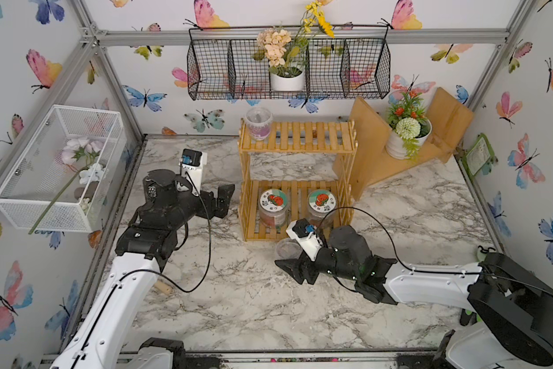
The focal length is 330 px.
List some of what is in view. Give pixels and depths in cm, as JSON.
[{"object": "purple seed jar", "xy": [258, 119], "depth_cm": 80.7}, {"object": "wooden corner shelf", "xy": [367, 160], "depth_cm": 95.5}, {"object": "green framed small board", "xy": [481, 153], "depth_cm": 112.5}, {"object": "yellow artificial flower", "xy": [314, 11], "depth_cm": 83.4}, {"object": "white pot peach flowers", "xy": [284, 52], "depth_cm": 84.2}, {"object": "pink artificial flower stem", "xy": [80, 152], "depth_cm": 75.9}]
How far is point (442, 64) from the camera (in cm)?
103.6
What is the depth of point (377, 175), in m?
1.031
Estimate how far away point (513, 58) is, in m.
0.974
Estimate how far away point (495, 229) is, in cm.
104.3
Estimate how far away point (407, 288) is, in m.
0.597
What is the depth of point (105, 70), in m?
1.019
